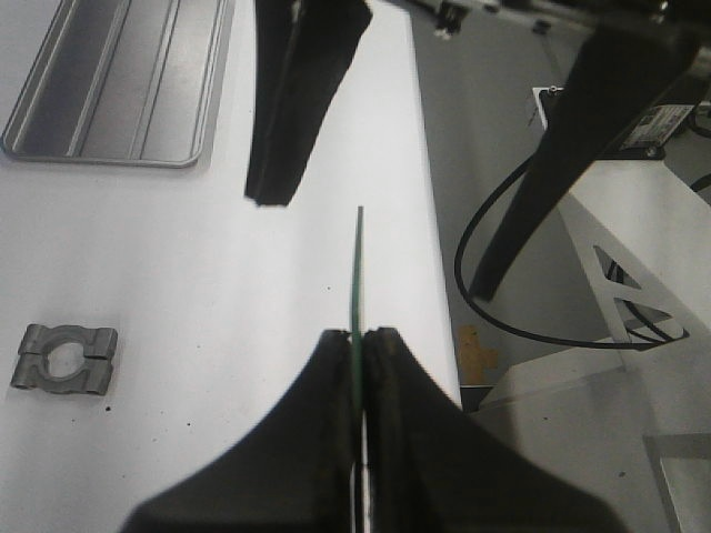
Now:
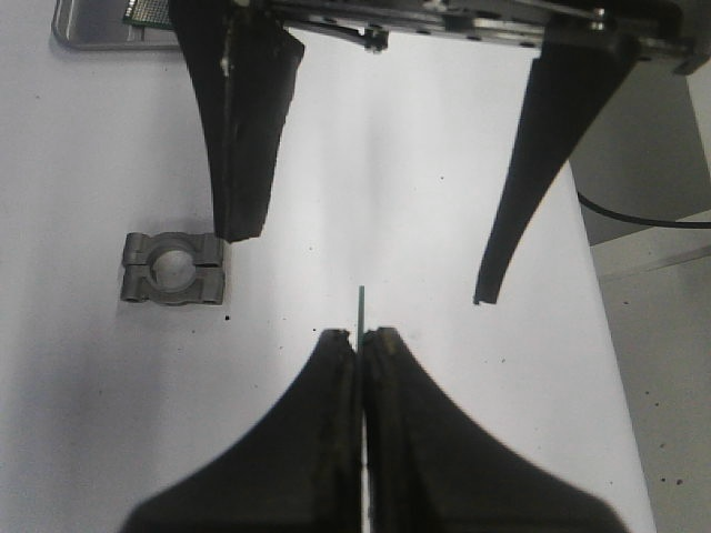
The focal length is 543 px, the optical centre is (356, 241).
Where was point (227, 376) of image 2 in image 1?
[97, 466]
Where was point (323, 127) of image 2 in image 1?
[229, 238]
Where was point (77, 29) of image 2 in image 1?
[24, 142]
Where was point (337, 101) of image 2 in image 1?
[244, 216]
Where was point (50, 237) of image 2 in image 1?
out of view
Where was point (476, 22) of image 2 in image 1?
moved
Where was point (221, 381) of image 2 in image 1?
[91, 470]
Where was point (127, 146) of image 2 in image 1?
[47, 245]
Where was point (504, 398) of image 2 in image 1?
hidden
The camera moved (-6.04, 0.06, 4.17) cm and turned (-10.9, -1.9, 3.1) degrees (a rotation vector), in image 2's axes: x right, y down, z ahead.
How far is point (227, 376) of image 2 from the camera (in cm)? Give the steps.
In image 1: (97, 466)
Lens distortion: small
With the camera's turn undone = (97, 466) rotated by (10.9, 1.9, -3.1) degrees = (142, 362)
Shift in x = 142 - 227 = -85 px
Pixels from centre = 142 - 356 = -214 px
Depth = (focal length · move right - pixels from centre · move ahead) / shift = (543 · (-6.04) - (-214) · 4.17) / (-85) = (-3279.72 - (-892.38)) / (-85) = -2387.34 / (-85) = 28.1 cm
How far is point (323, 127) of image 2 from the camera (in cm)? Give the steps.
In image 1: (229, 238)
Lens distortion: small
With the camera's turn undone = (229, 238) rotated by (10.9, 1.9, -3.1) degrees = (243, 140)
Shift in x = 243 - 323 = -80 px
Pixels from centre = 243 - 356 = -113 px
Depth = (focal length · move right - pixels from centre · move ahead) / shift = (543 · (-6.04) - (-113) · 4.17) / (-80) = (-3279.72 - (-471.21)) / (-80) = -2808.51 / (-80) = 35.1 cm
